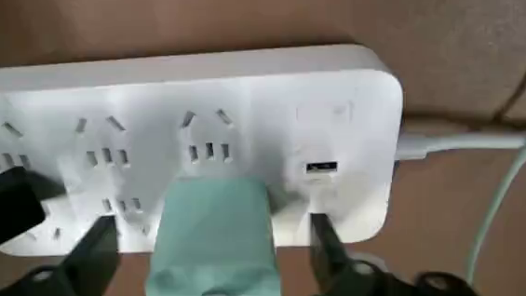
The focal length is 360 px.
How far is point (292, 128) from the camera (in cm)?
13.6
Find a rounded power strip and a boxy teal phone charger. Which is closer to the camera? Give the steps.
Rounded power strip: at (169, 139), depth ≈ 13.9 cm
Boxy teal phone charger: at (211, 246), depth ≈ 11.7 cm
Depths: 11.7 < 13.9
Answer: boxy teal phone charger
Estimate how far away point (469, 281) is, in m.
0.219
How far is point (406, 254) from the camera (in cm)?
20.9
